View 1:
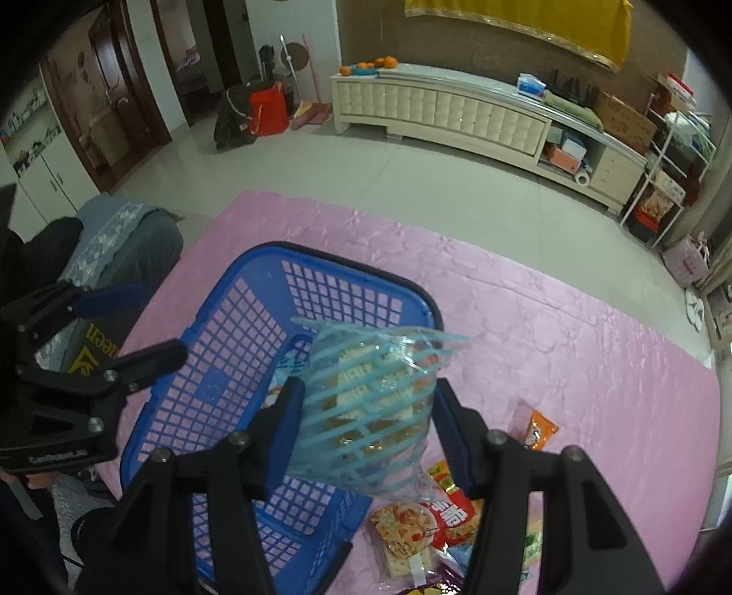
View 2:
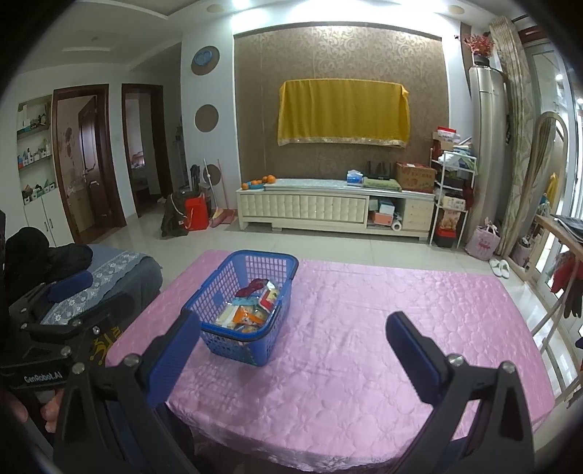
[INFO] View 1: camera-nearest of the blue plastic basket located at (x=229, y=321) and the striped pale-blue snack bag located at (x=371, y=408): The striped pale-blue snack bag.
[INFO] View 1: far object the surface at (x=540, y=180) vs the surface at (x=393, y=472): The surface at (x=540, y=180).
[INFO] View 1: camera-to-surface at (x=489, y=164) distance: 48.2 inches.
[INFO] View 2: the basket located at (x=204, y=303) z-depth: 17.2 inches.
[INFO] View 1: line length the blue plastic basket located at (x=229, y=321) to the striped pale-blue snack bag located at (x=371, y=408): 7.2 inches.
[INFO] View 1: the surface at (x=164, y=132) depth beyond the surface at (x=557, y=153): 28.1 inches.
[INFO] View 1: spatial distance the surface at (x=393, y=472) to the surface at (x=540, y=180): 63.1 inches.
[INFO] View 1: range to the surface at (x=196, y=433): 8.5 inches.
